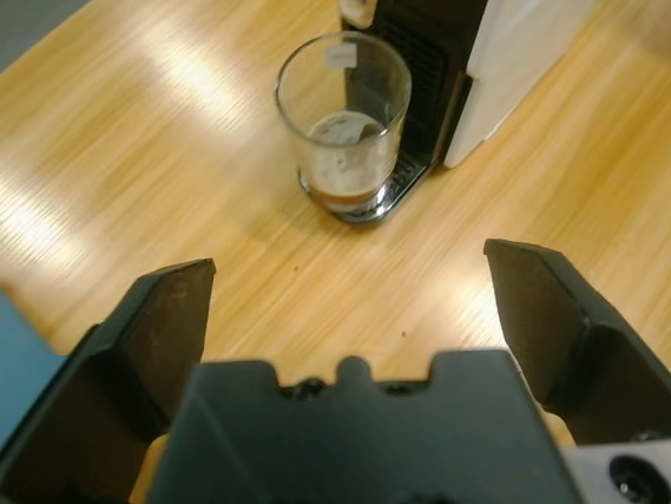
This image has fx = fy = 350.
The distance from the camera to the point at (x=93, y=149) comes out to thirty-three centimetres.
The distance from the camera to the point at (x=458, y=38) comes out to eighteen centimetres.
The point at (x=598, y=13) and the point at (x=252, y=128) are thirty-four centimetres apart.
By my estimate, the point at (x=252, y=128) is thirty-two centimetres from the camera.
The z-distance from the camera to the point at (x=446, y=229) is twenty-eight centimetres.
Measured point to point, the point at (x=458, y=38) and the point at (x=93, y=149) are thirty-one centimetres apart.
